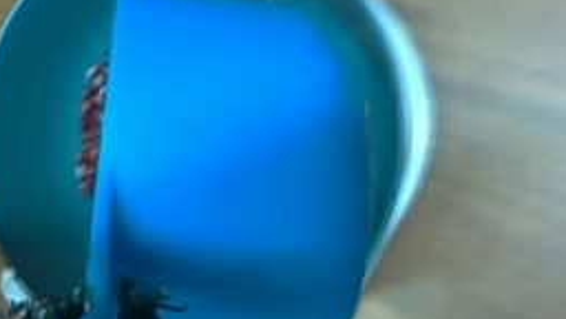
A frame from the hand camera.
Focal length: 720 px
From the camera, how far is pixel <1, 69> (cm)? 28.3 cm
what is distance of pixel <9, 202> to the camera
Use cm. 28.8 cm
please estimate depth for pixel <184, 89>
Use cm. 11.5 cm
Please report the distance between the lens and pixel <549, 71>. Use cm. 33.3 cm
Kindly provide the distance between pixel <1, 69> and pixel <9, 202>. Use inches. 2.2 in
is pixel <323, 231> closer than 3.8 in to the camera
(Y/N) N
